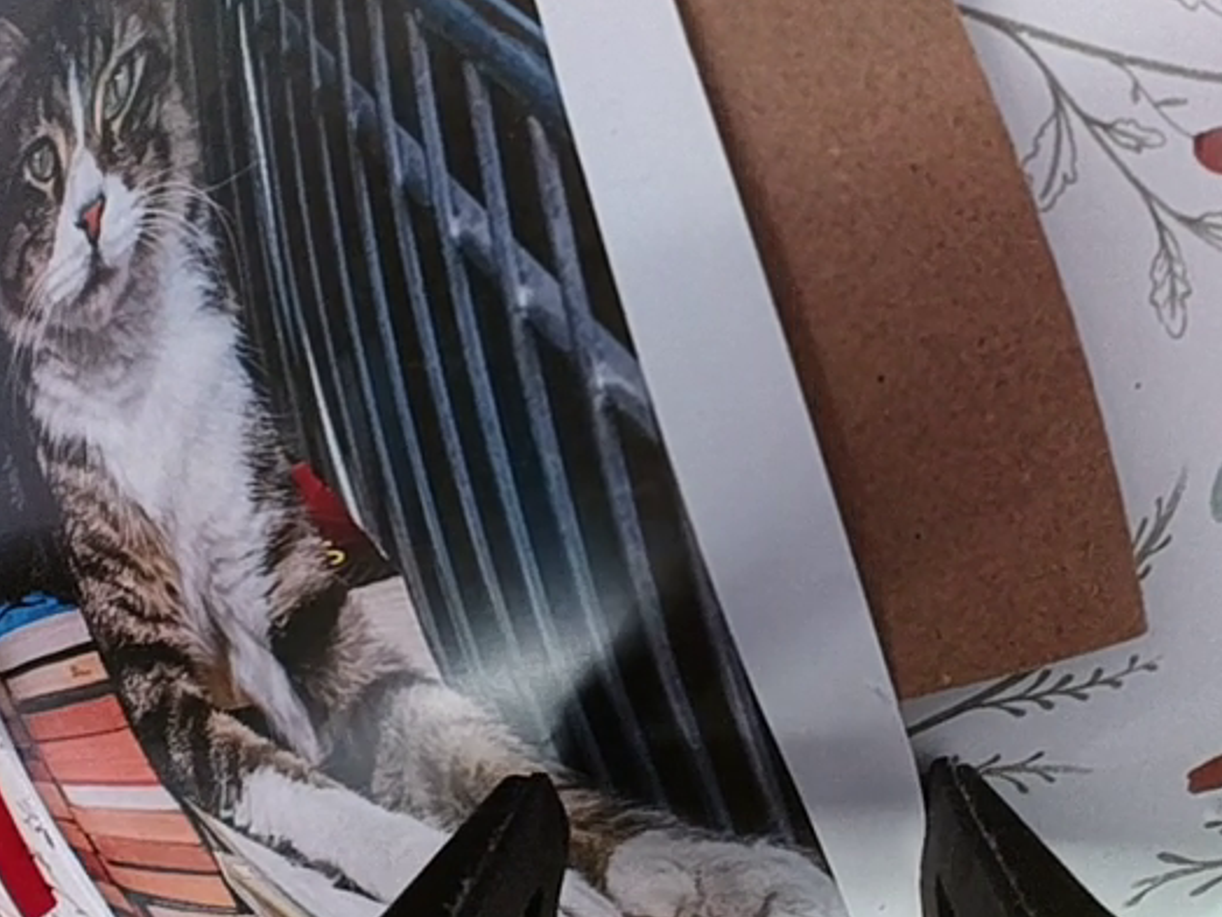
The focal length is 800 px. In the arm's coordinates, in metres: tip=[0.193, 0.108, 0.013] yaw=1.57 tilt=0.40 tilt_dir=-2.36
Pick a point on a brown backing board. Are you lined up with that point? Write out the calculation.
Brown backing board: at (894, 220)
Spot straight below the gripper: (738, 804)
Gap right in the picture ~ 0.018 m
Gap up in the picture ~ 0.072 m
Picture right, in the arm's axes = (cos(yaw), sin(yaw)) = (cos(1.57), sin(1.57)) = (0.001, 1.000)
Picture up, in the arm's axes = (-sin(yaw), cos(yaw)) = (-1.000, 0.001)
Move = gap right * picture right + gap up * picture up = 0.018 * (0.001, 1.000) + 0.072 * (-1.000, 0.001) = (-0.072, 0.018) m
New position = tip + move = (0.193, 0.108) + (-0.072, 0.018) = (0.121, 0.126) m
Distance to move = sqrt((-0.072)**2 + 0.018**2) = 0.074 m
Lined up (within 0.02 m)? 0.074 >= 0.02, so no
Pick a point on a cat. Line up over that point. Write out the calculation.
Cat: at (215, 600)
Spot straight below the gripper: (738, 804)
Gap right in the picture ~ -0.095 m
Gap up in the picture ~ 0.015 m
Picture right, in the arm's axes = (cos(yaw), sin(yaw)) = (cos(1.57), sin(1.57)) = (0.001, 1.000)
Picture up, in the arm's axes = (-sin(yaw), cos(yaw)) = (-1.000, 0.001)
Move = gap right * picture right + gap up * picture up = -0.095 * (0.001, 1.000) + 0.015 * (-1.000, 0.001) = (-0.015, -0.095) m
New position = tip + move = (0.193, 0.108) + (-0.015, -0.095) = (0.178, 0.013) m
Distance to move = sqrt((-0.015)**2 + (-0.095)**2) = 0.096 m
Already lined up (within 0.02 m)? 0.096 >= 0.02, so no
